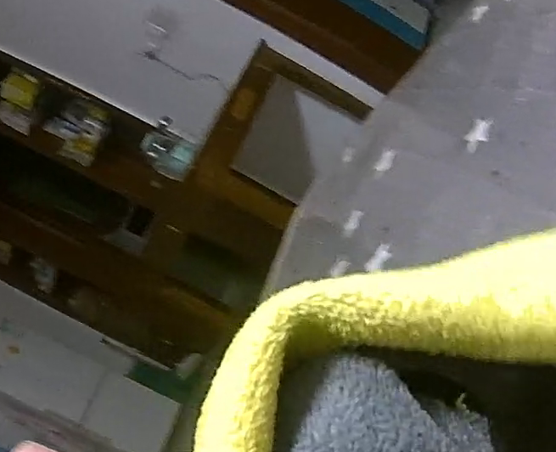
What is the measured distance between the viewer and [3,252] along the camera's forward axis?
4.306m

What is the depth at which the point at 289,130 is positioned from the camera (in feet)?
8.937

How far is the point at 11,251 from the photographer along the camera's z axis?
4.285 meters

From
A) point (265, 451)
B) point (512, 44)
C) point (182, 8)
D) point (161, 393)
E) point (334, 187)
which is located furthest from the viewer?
point (161, 393)

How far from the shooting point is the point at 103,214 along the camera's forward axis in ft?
14.374

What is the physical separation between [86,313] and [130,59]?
2.428 meters

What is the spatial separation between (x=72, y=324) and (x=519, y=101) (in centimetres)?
464.2

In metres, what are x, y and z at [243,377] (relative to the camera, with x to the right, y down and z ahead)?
(-0.005, 0.021, 0.086)

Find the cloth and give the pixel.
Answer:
(445, 319)

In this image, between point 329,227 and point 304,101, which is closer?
point 329,227

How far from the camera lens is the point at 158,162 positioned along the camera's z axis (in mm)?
2690

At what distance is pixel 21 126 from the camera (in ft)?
10.933

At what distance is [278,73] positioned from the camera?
245.4 centimetres

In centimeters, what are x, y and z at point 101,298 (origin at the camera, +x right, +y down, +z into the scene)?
(-126.9, 50.7, 440.1)

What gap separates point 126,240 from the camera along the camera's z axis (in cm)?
451.6

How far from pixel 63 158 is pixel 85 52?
902 mm

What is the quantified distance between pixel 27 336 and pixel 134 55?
233.1cm

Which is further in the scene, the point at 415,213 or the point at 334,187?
the point at 334,187
